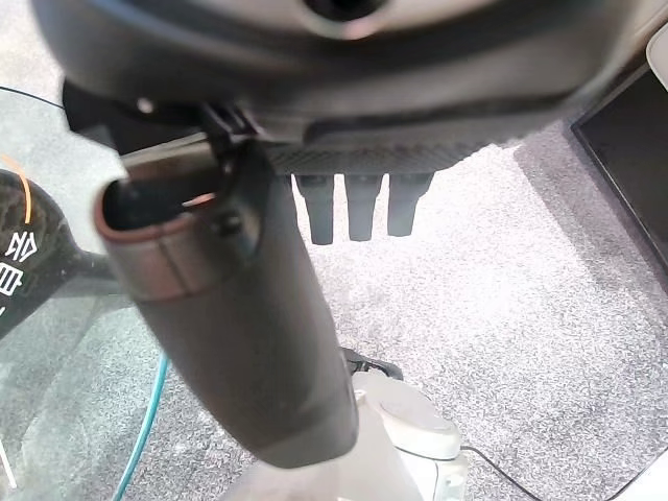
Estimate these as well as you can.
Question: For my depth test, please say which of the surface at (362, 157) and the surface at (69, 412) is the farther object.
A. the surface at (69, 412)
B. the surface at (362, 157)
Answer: A

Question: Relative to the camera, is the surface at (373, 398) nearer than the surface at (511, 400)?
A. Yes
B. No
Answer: A

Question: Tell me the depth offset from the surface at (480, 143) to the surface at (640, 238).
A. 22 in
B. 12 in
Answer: A

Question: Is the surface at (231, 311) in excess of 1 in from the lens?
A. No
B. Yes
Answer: B

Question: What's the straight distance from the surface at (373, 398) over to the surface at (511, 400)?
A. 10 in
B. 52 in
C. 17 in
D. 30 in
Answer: C

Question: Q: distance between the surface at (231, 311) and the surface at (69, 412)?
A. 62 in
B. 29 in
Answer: B

